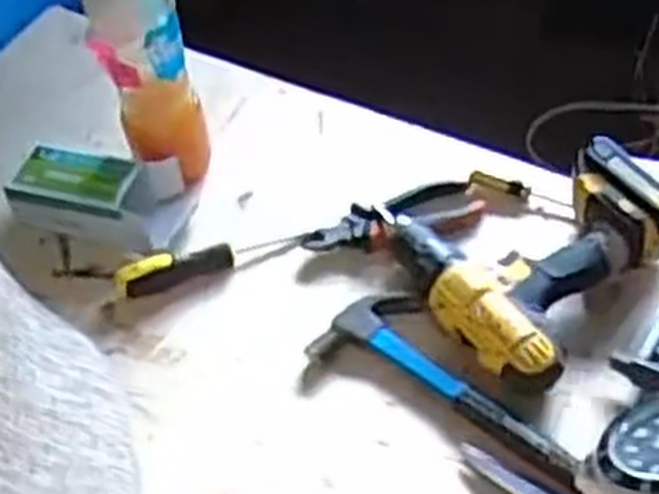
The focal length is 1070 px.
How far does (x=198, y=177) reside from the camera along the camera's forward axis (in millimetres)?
1046

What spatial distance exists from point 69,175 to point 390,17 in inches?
39.51

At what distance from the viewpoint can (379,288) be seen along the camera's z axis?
943 millimetres

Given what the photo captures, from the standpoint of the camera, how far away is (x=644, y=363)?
84.1cm

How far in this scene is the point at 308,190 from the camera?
3.371 feet

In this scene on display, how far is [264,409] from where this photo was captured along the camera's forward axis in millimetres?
890

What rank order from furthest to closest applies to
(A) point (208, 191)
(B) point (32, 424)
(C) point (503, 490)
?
(A) point (208, 191)
(C) point (503, 490)
(B) point (32, 424)

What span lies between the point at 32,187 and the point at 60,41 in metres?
0.266

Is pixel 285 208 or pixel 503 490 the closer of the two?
pixel 503 490

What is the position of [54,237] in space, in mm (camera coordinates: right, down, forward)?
(-257, -9, 1023)

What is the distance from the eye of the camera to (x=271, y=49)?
6.425ft

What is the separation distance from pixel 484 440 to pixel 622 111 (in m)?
0.977

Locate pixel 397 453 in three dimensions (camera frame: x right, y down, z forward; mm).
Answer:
(54, 164, 848)

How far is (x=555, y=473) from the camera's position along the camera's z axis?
81.6 centimetres

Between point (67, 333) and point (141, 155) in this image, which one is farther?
point (141, 155)

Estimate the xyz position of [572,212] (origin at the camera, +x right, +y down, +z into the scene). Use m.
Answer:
(0.227, -0.032, 0.982)

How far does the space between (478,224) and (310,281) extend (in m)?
0.165

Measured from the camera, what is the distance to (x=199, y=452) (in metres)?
0.870

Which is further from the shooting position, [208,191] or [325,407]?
[208,191]

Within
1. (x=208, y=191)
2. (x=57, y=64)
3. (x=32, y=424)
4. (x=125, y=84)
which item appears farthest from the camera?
(x=57, y=64)

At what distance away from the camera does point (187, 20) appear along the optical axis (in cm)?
187.2

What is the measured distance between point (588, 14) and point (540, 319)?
1072mm

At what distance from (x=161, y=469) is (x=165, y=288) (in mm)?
172
